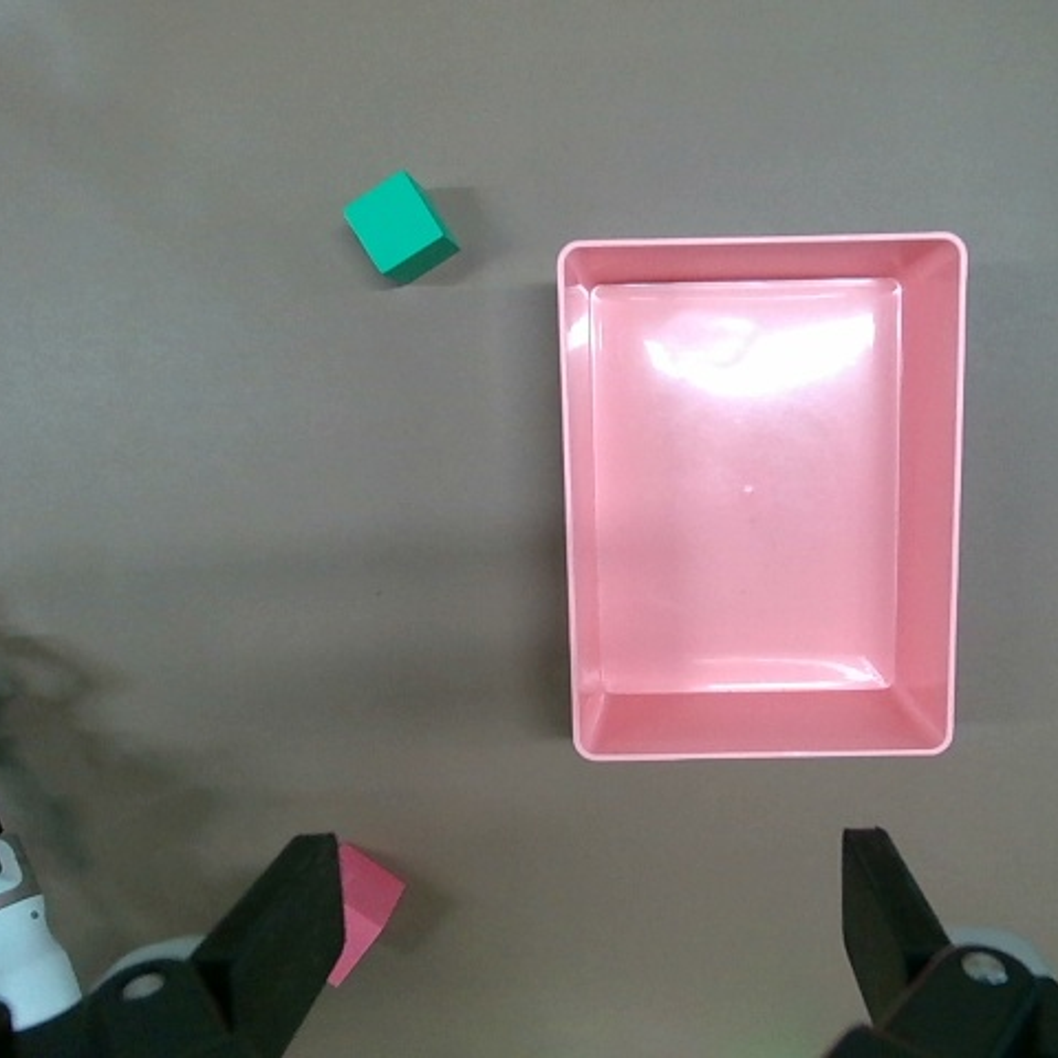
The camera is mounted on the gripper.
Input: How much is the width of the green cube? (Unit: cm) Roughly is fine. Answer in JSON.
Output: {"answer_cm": 5}
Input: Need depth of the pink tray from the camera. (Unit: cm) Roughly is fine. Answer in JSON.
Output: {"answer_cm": 61}
